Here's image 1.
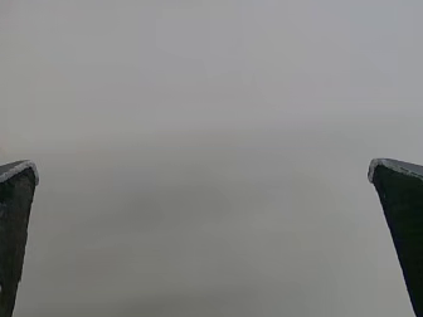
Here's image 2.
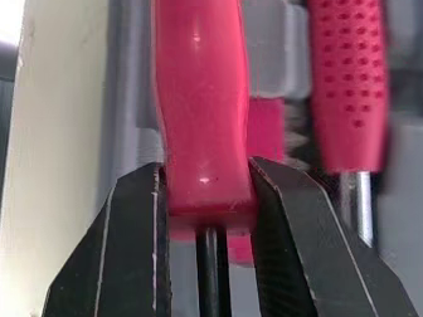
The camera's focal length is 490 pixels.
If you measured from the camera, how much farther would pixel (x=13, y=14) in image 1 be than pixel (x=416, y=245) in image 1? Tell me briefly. 13.2 cm.
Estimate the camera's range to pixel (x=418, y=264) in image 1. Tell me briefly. Depth: 9.0 cm.
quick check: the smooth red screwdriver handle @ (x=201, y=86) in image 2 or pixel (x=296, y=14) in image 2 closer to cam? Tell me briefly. The smooth red screwdriver handle @ (x=201, y=86) in image 2 is closest.
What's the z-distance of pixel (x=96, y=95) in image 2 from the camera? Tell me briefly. About 15.8 cm from the camera.
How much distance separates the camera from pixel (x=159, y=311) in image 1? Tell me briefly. Estimated at 13.7 cm.
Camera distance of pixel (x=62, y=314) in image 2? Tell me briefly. Around 5.9 cm.
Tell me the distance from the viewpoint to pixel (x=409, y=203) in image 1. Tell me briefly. About 9.2 cm from the camera.
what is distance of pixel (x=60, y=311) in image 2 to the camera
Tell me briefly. The depth is 5.9 cm.
